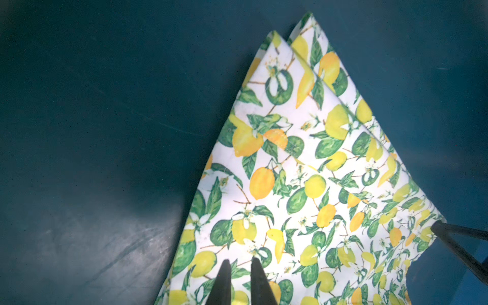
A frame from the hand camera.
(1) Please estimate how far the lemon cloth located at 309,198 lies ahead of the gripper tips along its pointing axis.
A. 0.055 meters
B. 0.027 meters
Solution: A. 0.055 meters
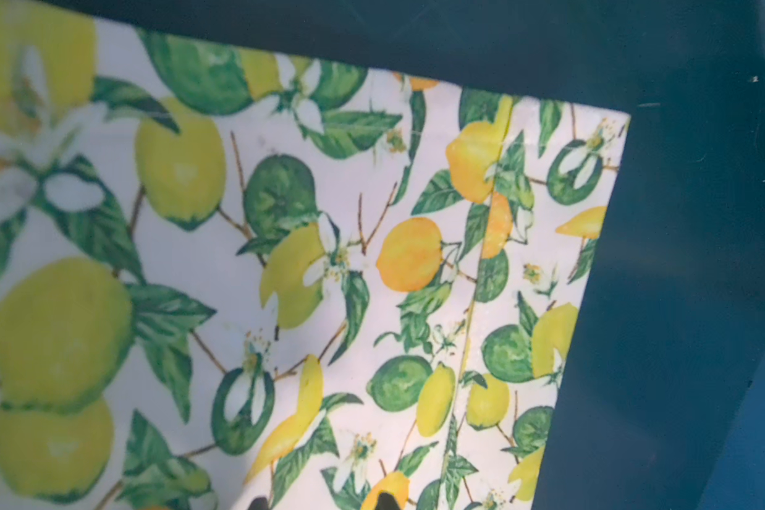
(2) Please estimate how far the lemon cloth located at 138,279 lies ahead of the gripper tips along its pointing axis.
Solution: 0.011 meters.
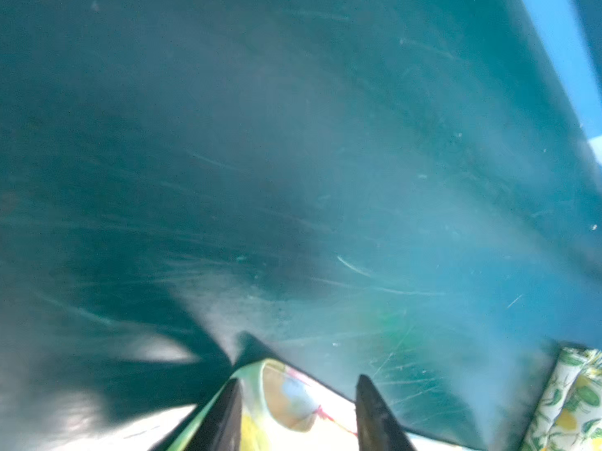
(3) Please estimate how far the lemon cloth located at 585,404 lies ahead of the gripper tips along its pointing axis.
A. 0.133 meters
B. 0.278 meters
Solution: A. 0.133 meters
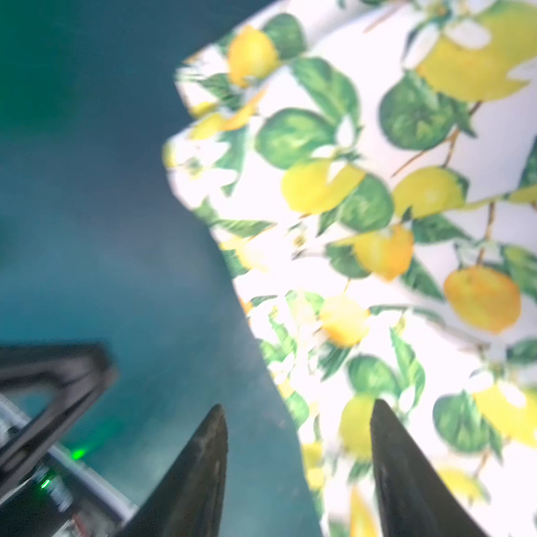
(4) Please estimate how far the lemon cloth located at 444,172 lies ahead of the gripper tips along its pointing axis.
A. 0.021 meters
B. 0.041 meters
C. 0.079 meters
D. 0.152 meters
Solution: B. 0.041 meters
